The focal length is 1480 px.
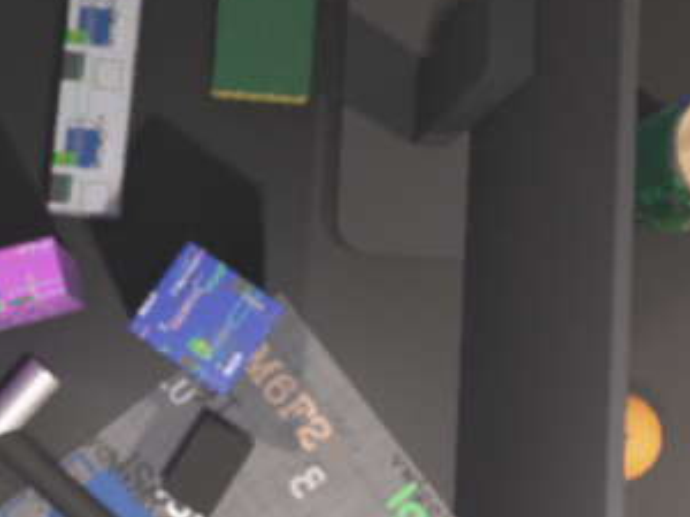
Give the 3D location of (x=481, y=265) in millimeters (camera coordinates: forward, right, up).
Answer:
(943, 86, -4)

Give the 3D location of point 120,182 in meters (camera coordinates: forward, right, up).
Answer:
(1.038, -0.158, 0.054)

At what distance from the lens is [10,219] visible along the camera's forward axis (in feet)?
3.487

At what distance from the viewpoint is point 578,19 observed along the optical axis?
0.737 metres

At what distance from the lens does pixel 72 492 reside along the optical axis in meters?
1.028

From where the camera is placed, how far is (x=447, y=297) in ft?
3.587

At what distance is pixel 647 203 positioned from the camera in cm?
105.4

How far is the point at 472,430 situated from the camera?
37.10 inches

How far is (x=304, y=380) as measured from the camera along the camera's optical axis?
1.075 m

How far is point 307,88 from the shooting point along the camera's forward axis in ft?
3.497

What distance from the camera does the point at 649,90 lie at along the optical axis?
112.2cm
